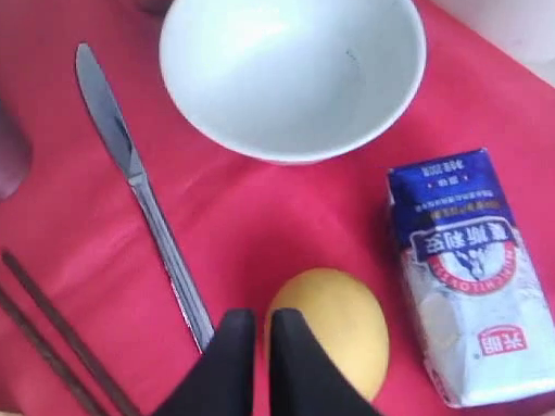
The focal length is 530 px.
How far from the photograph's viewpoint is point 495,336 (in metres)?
0.22

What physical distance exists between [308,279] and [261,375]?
0.186 feet

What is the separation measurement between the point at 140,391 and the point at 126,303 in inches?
1.68

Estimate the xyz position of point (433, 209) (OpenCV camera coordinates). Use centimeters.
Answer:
(6.8, 0.0, 23.7)

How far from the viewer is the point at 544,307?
224 mm

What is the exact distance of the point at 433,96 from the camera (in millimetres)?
300

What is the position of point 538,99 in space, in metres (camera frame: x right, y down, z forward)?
(0.139, -0.058, 0.293)

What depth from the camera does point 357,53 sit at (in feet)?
0.99

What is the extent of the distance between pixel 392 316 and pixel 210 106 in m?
0.14

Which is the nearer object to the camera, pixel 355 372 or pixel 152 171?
pixel 355 372

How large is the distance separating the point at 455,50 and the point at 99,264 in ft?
0.74

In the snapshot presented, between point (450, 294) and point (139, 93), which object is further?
point (139, 93)

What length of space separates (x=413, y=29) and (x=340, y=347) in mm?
156

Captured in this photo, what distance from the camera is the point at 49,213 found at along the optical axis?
0.940 feet

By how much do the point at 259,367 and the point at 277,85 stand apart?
0.15 metres

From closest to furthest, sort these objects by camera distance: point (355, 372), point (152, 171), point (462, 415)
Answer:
point (355, 372)
point (462, 415)
point (152, 171)

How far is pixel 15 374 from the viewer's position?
0.26 meters

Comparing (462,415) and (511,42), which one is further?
(511,42)

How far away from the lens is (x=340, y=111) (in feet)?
0.97

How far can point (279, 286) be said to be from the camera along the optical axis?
0.27 m

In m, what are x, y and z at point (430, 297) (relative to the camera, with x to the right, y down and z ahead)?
(0.065, 0.038, 0.230)

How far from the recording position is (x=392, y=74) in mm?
272

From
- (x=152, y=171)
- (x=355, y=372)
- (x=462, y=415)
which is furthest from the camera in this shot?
(x=152, y=171)
